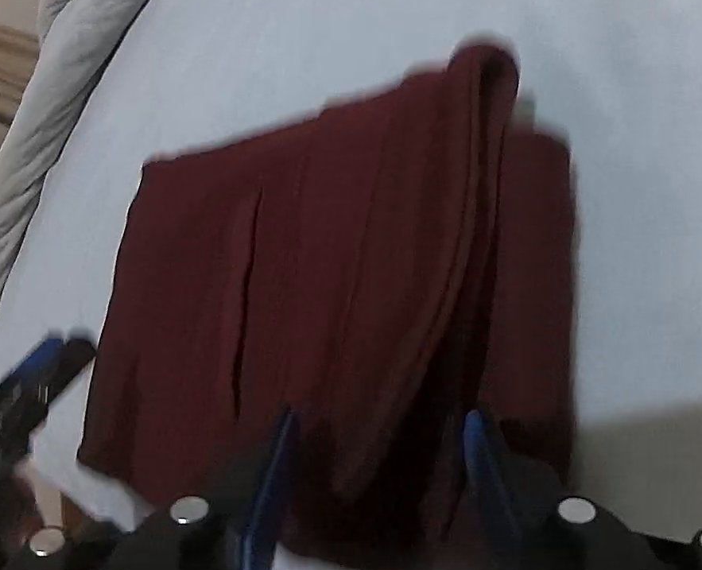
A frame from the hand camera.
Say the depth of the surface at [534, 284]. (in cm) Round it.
around 15 centimeters
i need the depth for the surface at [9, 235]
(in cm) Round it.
around 75 centimeters
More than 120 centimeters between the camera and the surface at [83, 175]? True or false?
false
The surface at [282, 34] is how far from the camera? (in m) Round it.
around 0.38 meters
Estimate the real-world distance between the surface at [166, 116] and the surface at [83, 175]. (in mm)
around 241 millimeters
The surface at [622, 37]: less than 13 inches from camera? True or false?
true
